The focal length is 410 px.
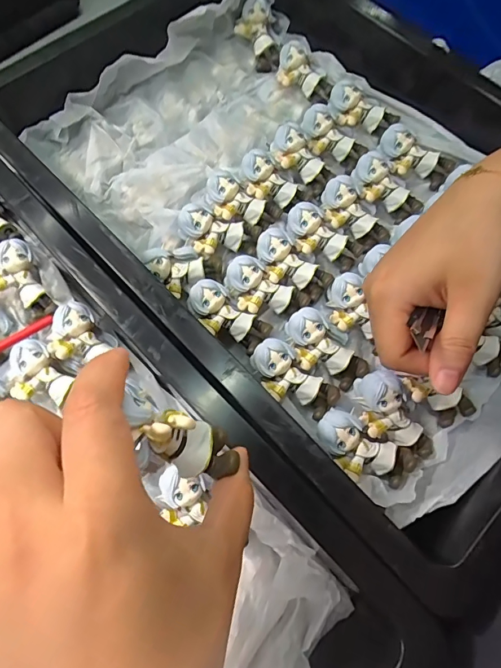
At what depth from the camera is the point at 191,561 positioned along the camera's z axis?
0.413 ft

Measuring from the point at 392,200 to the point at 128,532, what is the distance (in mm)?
311

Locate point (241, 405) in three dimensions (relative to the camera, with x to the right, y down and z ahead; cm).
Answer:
(-0.5, 3.9, 22.2)

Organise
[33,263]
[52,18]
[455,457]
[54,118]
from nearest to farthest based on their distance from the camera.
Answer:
[455,457]
[33,263]
[54,118]
[52,18]

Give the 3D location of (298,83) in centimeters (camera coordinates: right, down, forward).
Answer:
(4.4, -22.9, 37.3)

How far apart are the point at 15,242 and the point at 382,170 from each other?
282 millimetres

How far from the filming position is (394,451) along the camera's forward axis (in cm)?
25.8

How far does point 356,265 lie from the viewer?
323mm

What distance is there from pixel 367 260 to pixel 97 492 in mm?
254

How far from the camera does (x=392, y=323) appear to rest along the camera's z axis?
8.37 inches

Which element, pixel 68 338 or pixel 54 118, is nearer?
pixel 68 338

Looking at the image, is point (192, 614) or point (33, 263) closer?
point (192, 614)

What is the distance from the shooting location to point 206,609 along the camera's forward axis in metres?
0.123

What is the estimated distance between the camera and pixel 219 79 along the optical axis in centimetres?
38.3

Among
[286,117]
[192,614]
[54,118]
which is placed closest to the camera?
[192,614]

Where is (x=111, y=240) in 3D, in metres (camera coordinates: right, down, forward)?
(-0.086, -0.058, 0.253)

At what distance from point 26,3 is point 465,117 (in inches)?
16.70

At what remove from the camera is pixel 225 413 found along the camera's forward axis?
221 millimetres

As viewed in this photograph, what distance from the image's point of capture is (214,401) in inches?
8.78

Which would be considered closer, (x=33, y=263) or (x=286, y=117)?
(x=33, y=263)

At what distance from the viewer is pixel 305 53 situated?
0.362 m

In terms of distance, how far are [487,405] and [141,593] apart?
25.1 centimetres

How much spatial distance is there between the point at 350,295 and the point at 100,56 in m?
0.289
